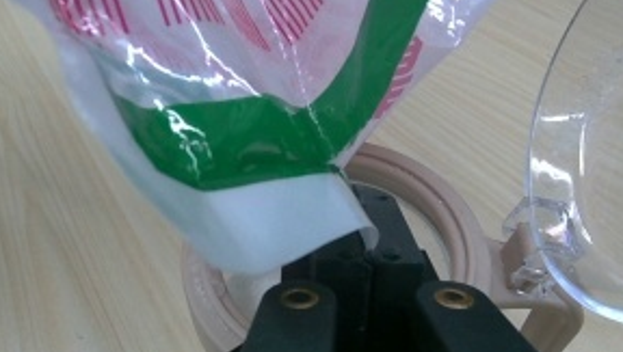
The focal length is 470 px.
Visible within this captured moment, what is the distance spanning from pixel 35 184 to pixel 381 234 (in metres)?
0.238

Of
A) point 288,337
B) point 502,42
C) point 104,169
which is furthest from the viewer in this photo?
point 502,42

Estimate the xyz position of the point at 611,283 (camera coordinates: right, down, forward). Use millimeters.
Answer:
(62, 22, 96)

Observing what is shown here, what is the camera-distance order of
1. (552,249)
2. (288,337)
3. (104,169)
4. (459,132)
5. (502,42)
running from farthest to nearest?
(502,42)
(459,132)
(104,169)
(552,249)
(288,337)

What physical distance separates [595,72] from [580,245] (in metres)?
0.041

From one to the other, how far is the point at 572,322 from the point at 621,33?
0.073 metres

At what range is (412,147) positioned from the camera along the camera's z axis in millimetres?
285

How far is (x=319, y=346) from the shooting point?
0.060 m

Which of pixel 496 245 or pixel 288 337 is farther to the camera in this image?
pixel 496 245

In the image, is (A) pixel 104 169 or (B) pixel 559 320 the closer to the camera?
(B) pixel 559 320

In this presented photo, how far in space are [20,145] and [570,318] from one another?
11.60 inches

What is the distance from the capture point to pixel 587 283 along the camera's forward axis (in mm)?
98

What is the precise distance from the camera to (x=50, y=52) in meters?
0.351

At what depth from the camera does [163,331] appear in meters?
0.200

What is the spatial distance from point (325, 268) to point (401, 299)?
0.54 inches

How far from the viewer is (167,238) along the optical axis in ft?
0.769

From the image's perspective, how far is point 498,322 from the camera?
0.066 m

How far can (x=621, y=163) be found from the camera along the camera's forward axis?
10.8 centimetres

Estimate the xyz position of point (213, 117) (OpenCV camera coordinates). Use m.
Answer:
(-0.016, -0.010, 0.078)

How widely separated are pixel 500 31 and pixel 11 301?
1.258ft

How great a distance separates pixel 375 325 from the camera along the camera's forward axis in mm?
79

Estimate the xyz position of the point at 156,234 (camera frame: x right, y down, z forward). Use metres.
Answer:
(-0.078, 0.030, 0.236)

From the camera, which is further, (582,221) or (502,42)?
(502,42)
